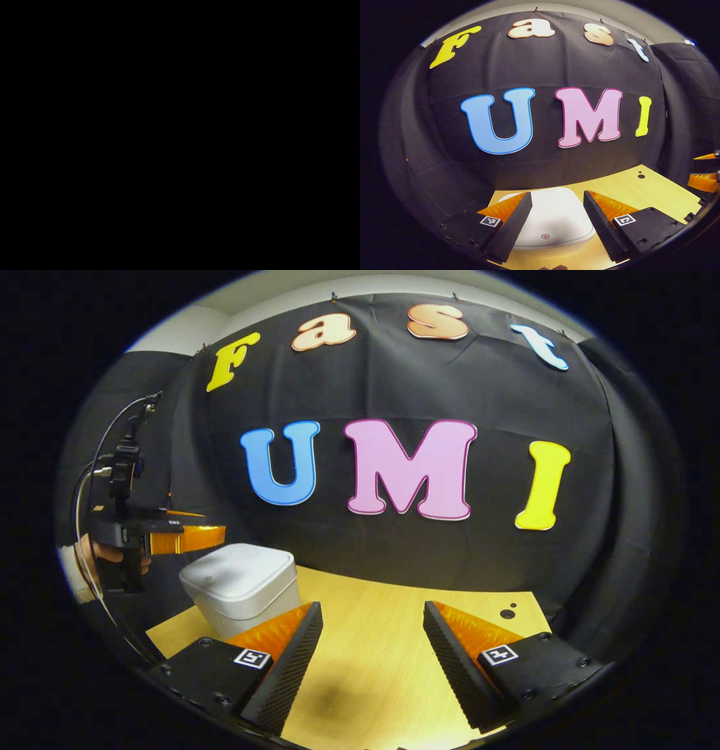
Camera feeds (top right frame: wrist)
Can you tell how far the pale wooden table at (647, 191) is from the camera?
Approximately 422 mm
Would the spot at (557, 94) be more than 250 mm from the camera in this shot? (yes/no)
Yes
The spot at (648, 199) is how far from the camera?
Approximately 365 mm
